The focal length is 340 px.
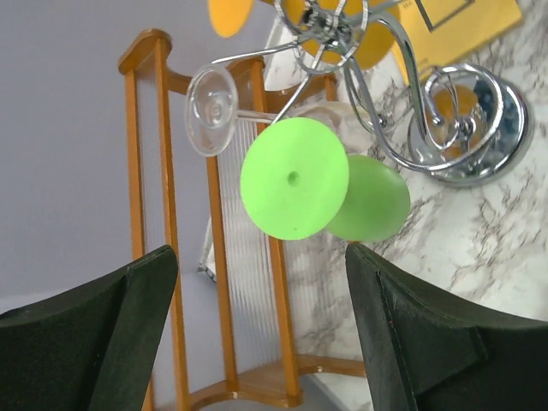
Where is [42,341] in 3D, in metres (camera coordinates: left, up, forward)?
(0.044, -0.025, 0.062)

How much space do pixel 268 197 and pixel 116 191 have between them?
53.3 cm

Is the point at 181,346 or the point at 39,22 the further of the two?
the point at 39,22

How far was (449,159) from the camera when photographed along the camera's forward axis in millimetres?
442

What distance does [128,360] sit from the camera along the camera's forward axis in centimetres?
9.8

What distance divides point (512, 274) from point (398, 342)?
41.0 cm

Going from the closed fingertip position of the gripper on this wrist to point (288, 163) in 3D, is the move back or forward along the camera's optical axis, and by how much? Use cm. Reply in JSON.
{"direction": "forward", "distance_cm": 5.8}

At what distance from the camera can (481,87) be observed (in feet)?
1.377

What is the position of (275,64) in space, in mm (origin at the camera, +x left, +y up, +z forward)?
(4, 302, 695)

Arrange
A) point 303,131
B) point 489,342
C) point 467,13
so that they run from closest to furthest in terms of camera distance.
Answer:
point 489,342
point 303,131
point 467,13

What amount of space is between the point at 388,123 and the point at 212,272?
1.788 feet

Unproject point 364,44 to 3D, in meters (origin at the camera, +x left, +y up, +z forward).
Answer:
(-0.090, 0.171, 0.345)

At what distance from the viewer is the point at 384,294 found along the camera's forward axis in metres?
0.098

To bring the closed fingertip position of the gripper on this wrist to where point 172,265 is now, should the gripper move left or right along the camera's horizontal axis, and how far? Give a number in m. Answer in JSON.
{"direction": "left", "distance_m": 0.036}

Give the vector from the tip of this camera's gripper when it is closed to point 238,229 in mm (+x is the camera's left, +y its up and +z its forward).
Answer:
(70, -21, 524)

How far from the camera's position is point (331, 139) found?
0.625 ft

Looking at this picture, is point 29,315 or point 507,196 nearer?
point 29,315

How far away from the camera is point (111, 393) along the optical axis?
8.8 cm

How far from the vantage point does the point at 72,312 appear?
7.5 centimetres

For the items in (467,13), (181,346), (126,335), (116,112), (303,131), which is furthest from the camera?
(116,112)

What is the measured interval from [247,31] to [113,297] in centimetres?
71.3

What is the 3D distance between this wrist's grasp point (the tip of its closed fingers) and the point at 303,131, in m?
0.086

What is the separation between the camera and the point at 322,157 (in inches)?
7.67

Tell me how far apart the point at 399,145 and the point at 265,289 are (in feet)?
1.174

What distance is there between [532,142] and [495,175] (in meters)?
0.054

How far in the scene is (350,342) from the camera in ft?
1.809
